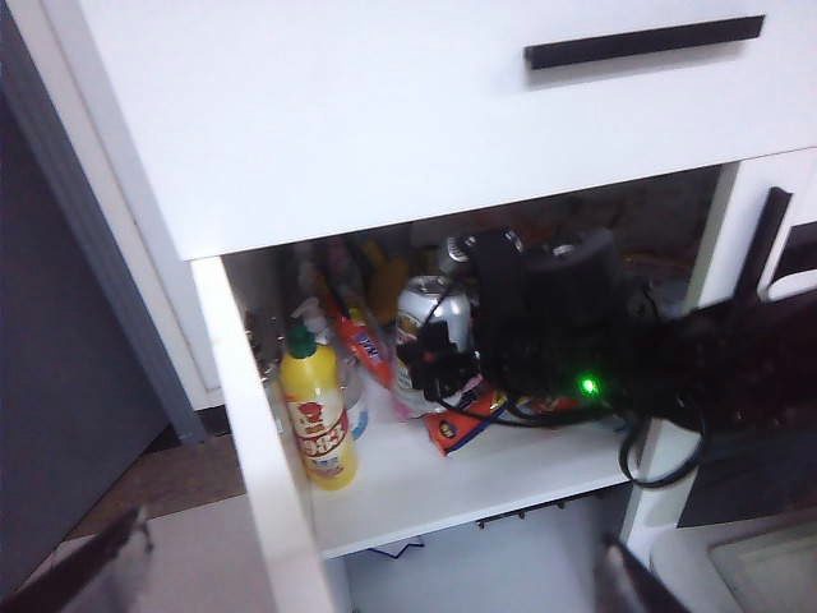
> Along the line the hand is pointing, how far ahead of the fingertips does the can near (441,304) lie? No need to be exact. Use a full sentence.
Measured along the approach axis, the fingertips are short of the can near (441,304) by 13 inches.
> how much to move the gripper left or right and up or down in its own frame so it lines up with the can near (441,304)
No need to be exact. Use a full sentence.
To line the gripper up with the can near (441,304) in its own frame, it should move 1 inch to the right and 5 inches down.
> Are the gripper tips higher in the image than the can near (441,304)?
No.
